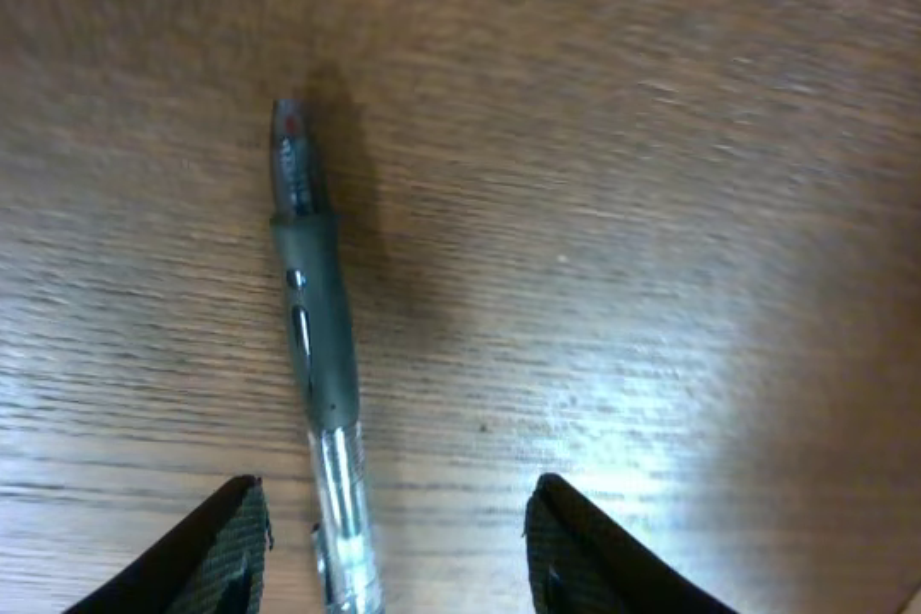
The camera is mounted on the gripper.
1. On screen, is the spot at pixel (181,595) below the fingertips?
yes
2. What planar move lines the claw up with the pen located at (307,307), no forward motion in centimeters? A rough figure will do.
left 2 cm, up 3 cm
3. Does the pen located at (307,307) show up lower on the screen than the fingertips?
no
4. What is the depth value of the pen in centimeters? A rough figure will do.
9 cm
